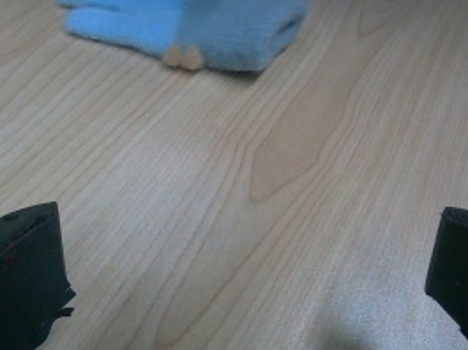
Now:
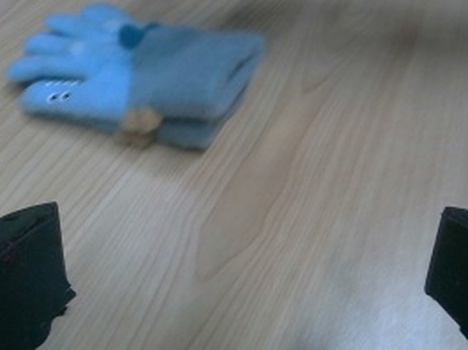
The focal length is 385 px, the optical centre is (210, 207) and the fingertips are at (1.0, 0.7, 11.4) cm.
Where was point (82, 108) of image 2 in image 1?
[126, 39]
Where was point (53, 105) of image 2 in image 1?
[97, 32]
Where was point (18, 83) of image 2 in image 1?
[63, 6]
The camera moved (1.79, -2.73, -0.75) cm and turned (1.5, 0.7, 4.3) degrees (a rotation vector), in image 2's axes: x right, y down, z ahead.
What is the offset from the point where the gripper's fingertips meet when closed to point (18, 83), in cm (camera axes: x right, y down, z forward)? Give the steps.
In image 1: (63, 6)
Lens distortion: small
Corrected for the turn = (63, 6) rotated by (-1.5, -0.7, -4.3) degrees = (45, 29)
Disparity in y = 29 - 83 = -54 px
Pixels from centre = 29 - 207 = -178 px
Depth = (focal length × move down - pixels from centre × move ahead) / disparity = (385 × (-2.73) - (-178) × (-0.75)) / (-54) = (-1051.05 - 133.5) / (-54) = -1184.55 / (-54) = 21.9 cm
Right of the camera = (x - centre x) × depth / focal length = (18 - 210) × 21.9 / 385 = -10.9 cm
Down from the camera = (y - centre y) × depth / focal length = (83 - 207) × 21.9 / 385 = -7.1 cm
From the fingertips = (right, down, depth) - fingertips = (-10.9, -7.1, 21.9) - (1.0, 0.7, 11.4) = (-11.9, -7.8, 10.5) cm
Between the fingers? no
